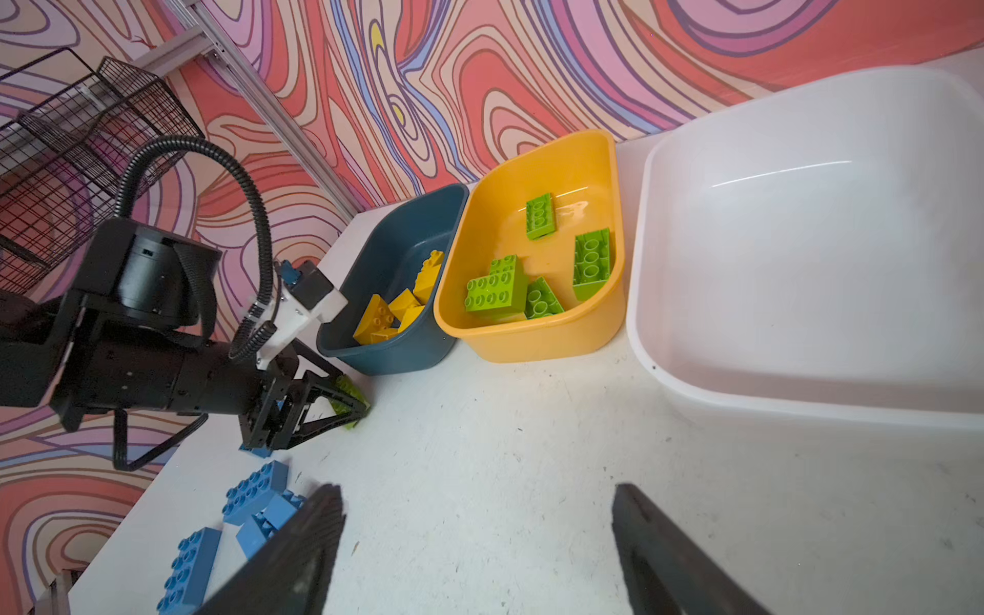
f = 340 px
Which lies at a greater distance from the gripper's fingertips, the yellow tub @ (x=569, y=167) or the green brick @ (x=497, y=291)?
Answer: the yellow tub
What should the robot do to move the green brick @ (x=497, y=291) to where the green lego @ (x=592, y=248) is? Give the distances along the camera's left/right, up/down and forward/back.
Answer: right by 8.8 cm / up by 3.7 cm / back by 0.5 cm
